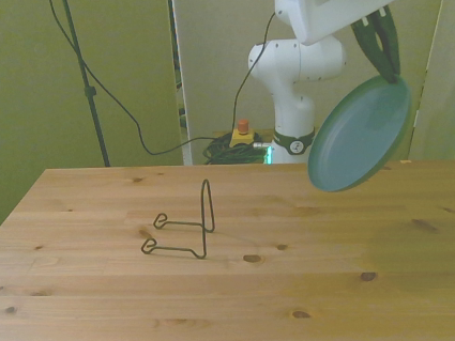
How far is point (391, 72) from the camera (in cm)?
57.8
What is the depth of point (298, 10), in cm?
52.9
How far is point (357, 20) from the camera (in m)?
0.56
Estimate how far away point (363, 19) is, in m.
0.56
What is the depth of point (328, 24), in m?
0.54
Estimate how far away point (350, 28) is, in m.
0.57
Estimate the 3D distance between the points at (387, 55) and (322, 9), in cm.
11.2
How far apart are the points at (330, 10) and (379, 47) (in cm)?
8.8
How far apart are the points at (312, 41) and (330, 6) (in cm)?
4.8
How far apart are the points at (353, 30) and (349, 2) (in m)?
0.04
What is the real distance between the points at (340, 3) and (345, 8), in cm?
0.8
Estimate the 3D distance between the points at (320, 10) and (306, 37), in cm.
3.8
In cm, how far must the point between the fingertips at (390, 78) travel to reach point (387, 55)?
3.5
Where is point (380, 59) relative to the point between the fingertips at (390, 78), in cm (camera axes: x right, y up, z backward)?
-2.1, 2.1, 2.0
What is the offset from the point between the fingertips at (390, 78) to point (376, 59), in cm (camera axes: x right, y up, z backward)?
-2.6, 2.1, 1.8
